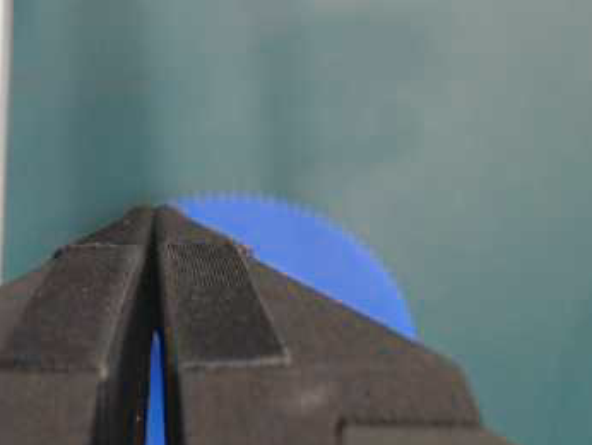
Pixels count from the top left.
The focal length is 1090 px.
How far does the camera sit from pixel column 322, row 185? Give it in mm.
I'd say 424 mm.
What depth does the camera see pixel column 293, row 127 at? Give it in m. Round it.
Its depth is about 0.44 m.
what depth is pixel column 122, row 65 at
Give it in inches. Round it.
Maybe 18 in.
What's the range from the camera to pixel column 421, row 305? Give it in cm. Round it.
About 40 cm.
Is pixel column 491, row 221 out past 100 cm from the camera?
no
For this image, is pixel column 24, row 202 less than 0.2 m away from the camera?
no
